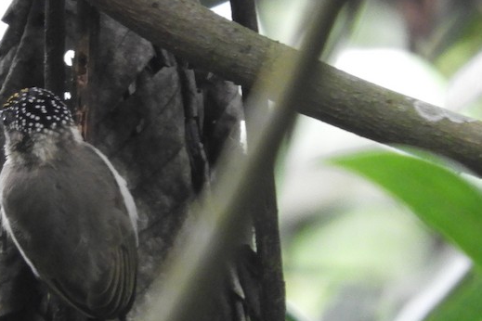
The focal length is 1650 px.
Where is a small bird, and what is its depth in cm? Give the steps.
Position in the image: (67, 205)
Opposite edges: (18, 92), (114, 316)
Apparent span = √((114 - 18)² + (316 - 92)²) = 244 px
Real span ≈ 9.1 cm
Depth = focal length × real span / apparent span = 1650 × 9.1 / 244 = 61.5 cm
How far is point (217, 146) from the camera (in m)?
0.524
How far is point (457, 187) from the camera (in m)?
0.604
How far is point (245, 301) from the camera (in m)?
0.503
